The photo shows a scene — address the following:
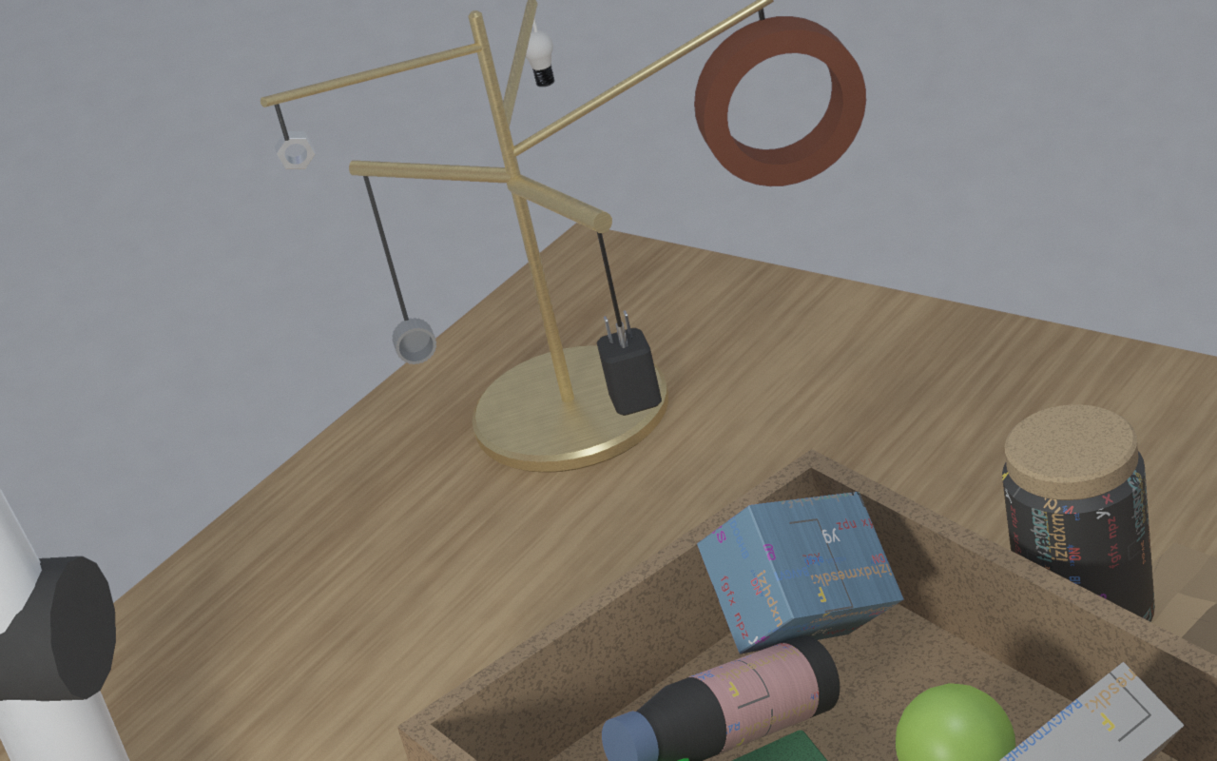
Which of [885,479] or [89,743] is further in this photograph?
[885,479]

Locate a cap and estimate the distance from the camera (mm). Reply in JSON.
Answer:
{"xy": [414, 341], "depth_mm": 1516}

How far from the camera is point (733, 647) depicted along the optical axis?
1265 mm

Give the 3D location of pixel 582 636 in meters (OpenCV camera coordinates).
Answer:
(-0.014, 0.139, 1.200)

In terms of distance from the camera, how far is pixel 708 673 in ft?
3.718

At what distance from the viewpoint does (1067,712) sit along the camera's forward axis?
1036mm

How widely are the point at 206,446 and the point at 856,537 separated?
1626 millimetres

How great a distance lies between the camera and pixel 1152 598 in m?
1.210

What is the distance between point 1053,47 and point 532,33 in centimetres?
176.4

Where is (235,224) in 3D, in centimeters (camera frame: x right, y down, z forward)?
(-53.5, -22.3, 316.8)

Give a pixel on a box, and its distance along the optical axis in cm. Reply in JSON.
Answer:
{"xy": [799, 570], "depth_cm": 115.3}

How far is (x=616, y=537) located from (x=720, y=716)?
27.8 centimetres

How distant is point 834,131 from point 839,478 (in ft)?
0.865

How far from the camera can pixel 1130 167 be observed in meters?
2.822

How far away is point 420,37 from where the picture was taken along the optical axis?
11.801 feet

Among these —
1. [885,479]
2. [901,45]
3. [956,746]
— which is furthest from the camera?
[901,45]

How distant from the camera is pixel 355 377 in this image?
275.9 centimetres

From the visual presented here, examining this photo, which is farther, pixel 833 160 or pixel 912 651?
pixel 833 160

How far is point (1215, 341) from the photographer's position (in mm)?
2471
